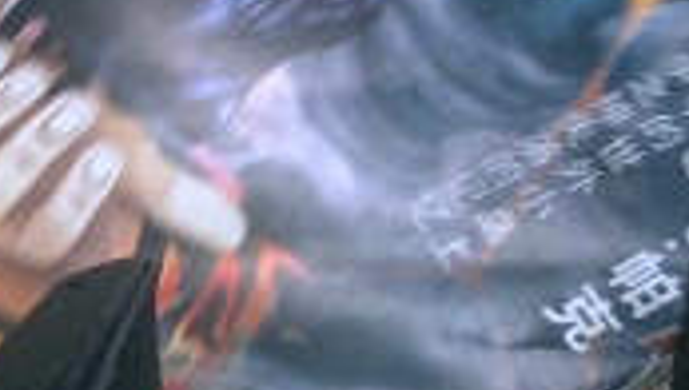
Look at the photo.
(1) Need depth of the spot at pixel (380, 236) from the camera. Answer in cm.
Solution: It's roughly 9.6 centimetres from the lens.
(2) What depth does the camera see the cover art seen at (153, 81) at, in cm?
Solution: Around 10.9 centimetres.
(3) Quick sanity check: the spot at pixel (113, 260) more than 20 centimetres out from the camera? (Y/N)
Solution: N
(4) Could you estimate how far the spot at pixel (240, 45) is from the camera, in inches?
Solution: Estimated at 4.3 inches.
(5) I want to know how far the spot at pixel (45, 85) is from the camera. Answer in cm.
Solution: I'd say 11.2 centimetres.
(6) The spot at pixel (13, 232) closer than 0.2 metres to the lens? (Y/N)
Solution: Y
